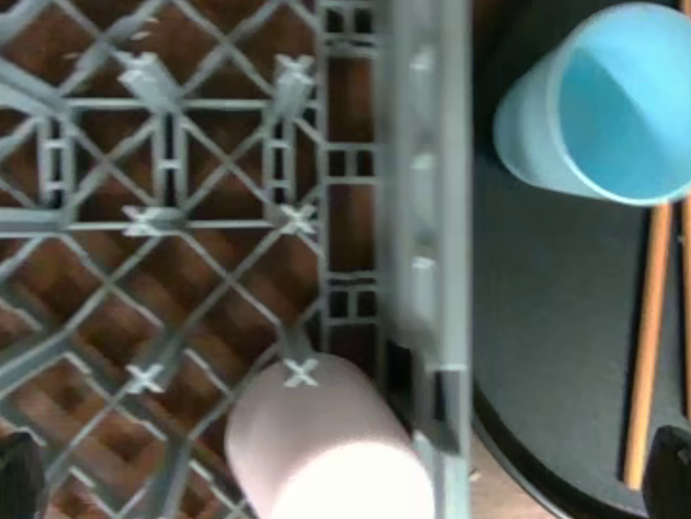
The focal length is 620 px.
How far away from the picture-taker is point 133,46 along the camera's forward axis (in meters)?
0.283

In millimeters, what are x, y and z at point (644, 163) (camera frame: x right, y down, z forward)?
(128, -41, 263)

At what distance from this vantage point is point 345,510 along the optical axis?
0.692 feet

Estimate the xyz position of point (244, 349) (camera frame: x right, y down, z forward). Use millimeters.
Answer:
(-49, 43, 303)

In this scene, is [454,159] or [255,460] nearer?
[454,159]

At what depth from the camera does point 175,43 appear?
0.942ft

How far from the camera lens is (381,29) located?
284mm

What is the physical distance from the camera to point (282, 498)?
0.210 m

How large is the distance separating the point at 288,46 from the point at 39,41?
4.45 inches

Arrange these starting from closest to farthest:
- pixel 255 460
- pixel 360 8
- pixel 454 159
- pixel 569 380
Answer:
pixel 454 159
pixel 255 460
pixel 360 8
pixel 569 380

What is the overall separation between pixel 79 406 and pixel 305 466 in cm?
14.1

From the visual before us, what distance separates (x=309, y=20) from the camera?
29.1 centimetres

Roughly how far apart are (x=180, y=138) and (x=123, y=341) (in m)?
0.100

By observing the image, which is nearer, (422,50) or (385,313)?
(422,50)

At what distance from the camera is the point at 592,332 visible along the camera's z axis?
330mm

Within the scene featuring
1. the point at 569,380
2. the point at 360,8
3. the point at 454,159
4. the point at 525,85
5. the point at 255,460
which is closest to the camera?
the point at 454,159

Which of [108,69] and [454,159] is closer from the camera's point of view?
[454,159]

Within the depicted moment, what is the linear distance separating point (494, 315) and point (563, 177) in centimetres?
9.3

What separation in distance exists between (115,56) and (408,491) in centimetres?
21.8

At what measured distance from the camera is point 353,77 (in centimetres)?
29.9

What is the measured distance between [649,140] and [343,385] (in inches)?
6.66

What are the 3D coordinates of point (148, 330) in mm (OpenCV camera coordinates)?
(-94, 34, 297)

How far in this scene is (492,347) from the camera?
0.322 meters
